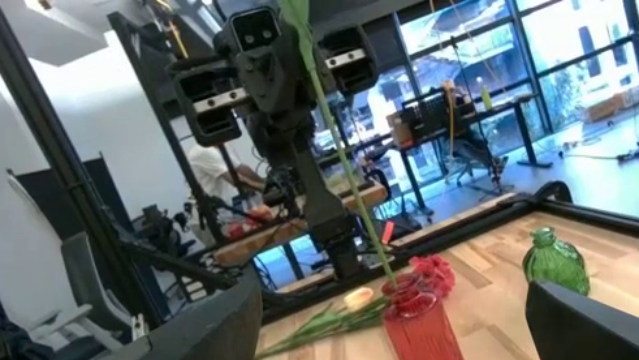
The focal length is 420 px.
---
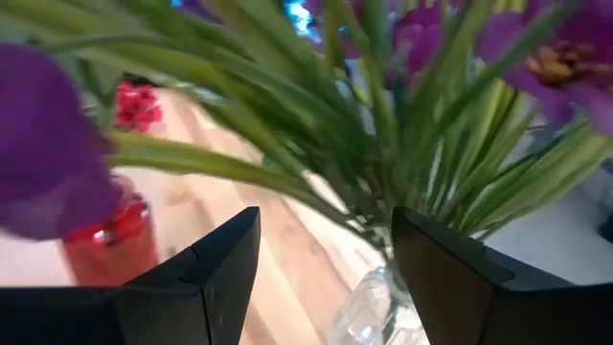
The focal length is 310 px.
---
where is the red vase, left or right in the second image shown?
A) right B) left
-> B
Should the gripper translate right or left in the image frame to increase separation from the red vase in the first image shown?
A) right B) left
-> B
